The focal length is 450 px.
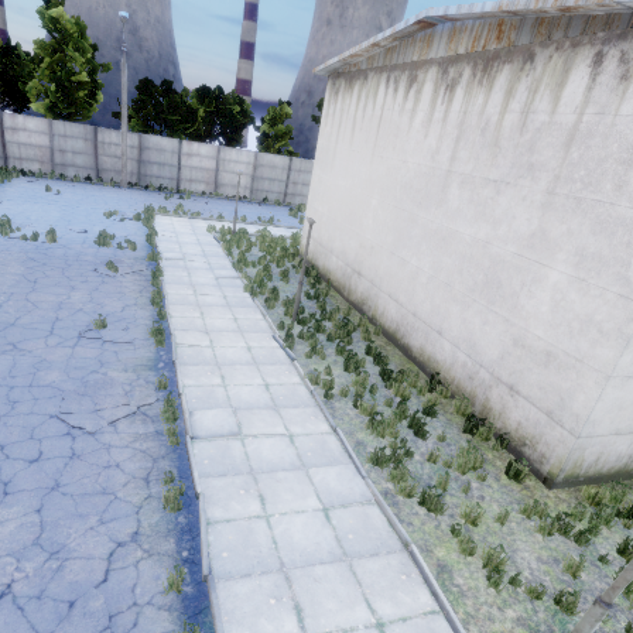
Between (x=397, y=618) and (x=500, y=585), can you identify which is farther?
(x=500, y=585)

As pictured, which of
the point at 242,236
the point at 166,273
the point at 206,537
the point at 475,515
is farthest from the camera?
the point at 242,236

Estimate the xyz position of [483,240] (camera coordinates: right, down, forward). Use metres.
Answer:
(3.94, -1.75, 11.15)

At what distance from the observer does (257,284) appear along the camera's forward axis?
17.1 meters

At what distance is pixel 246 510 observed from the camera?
702 centimetres

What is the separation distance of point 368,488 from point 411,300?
7.02m

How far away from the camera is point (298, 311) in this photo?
1554 centimetres

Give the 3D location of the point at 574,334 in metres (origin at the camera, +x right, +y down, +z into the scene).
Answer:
(4.83, 0.37, 8.82)

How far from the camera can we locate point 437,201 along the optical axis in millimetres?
12875

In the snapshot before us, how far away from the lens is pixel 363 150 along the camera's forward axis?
16985mm

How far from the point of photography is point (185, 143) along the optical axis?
113 feet

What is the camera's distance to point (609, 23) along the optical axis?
8.64 m

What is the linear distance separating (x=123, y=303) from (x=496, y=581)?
475 inches

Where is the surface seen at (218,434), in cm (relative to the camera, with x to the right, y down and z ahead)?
(-194, 233, 862)

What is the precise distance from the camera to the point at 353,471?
27.4ft

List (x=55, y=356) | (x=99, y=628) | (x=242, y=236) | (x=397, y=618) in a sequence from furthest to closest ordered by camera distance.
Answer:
(x=242, y=236)
(x=55, y=356)
(x=397, y=618)
(x=99, y=628)

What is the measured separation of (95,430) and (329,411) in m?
4.91

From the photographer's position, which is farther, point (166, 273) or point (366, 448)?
point (166, 273)

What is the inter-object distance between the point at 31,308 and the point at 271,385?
7289 millimetres

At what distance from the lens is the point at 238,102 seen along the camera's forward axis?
40.1 metres

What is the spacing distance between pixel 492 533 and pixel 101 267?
14923mm

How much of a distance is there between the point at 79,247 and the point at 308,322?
10328mm

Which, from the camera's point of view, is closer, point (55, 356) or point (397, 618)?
point (397, 618)
